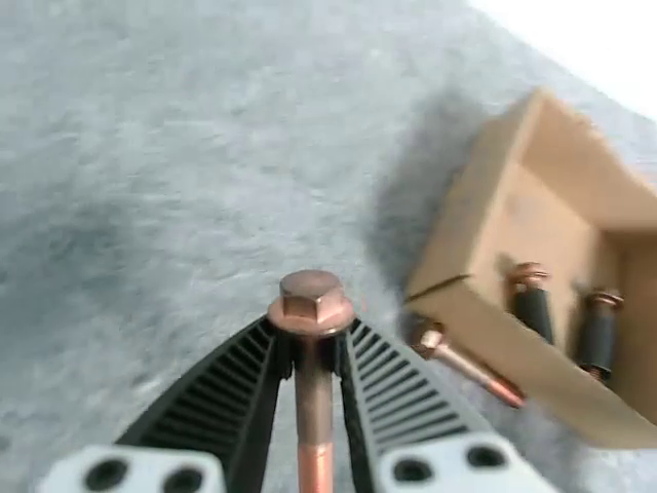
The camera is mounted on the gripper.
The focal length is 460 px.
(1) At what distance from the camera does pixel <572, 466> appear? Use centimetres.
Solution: Pixel <572, 466> sits about 25 cm away.
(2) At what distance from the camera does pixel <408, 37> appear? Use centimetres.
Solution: Pixel <408, 37> sits about 33 cm away.
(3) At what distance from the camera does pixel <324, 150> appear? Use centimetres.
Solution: Pixel <324, 150> sits about 26 cm away.
